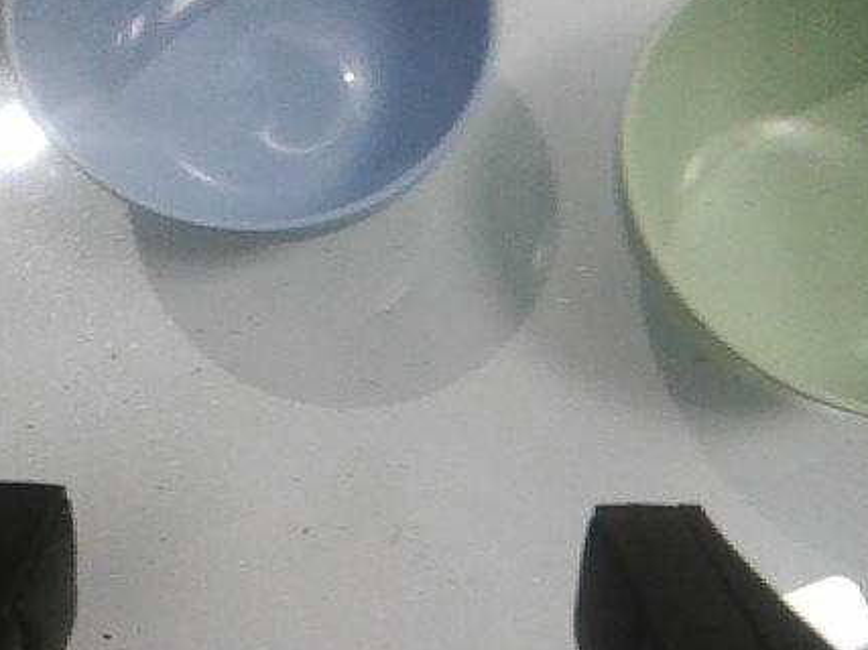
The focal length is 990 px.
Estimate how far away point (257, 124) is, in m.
0.33
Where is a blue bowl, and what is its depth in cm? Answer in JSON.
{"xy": [259, 61], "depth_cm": 33.3}
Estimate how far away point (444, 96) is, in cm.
28.7
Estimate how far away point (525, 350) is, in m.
0.31
